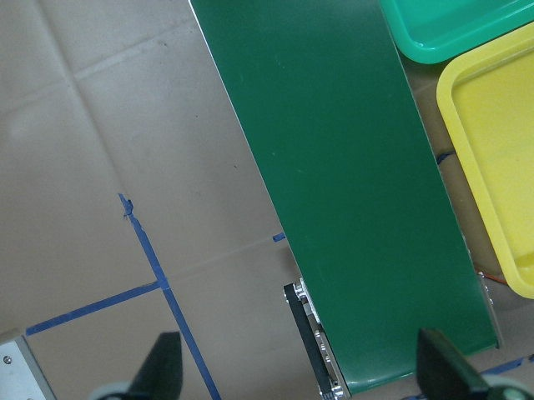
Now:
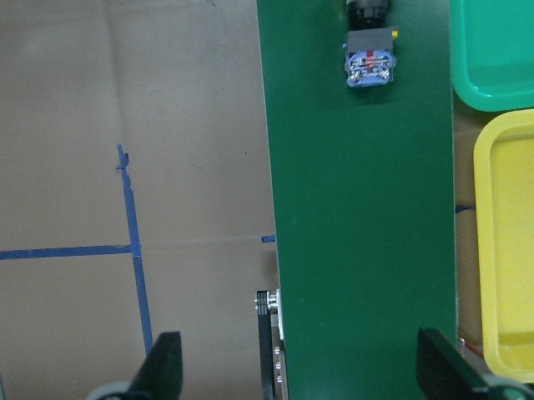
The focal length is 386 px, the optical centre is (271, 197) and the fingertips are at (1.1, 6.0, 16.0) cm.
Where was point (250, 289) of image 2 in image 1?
[277, 287]
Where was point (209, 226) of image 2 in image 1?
[222, 242]
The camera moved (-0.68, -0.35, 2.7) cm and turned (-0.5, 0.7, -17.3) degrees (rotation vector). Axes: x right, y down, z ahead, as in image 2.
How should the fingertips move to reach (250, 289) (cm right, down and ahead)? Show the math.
In image 1: (277, 287)
Lens distortion: small
With the camera's turn undone = (277, 287) rotated by (0.5, -0.7, 17.3) degrees = (246, 281)
Shift in y = 281 - 289 = -8 px, too small to triangulate
Estimated depth ≈ 41.4 cm
Right of the camera = (x - centre x) × depth / focal length = (250 - 271) × 41.4 / 386 = -2.3 cm
Down from the camera = (y - centre y) × depth / focal length = (289 - 197) × 41.4 / 386 = 9.9 cm
Offset = (right, down, depth) - fingertips = (-2.3, 9.9, 41.4) - (1.1, 6.0, 16.0) = (-3.4, 3.9, 25.4) cm
Between the fingers? no
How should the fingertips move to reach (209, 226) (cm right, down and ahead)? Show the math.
In image 1: (222, 242)
Lens distortion: small
With the camera's turn undone = (222, 242) rotated by (0.5, -0.7, 17.3) degrees = (207, 221)
Shift in y = 221 - 226 = -5 px, too small to triangulate
Estimated depth ≈ 40.8 cm
Right of the camera ≈ -6.7 cm
Down from the camera ≈ 3.1 cm
Offset = (right, down, depth) - fingertips = (-6.7, 3.1, 40.8) - (1.1, 6.0, 16.0) = (-7.8, -2.9, 24.8) cm
Between the fingers? no
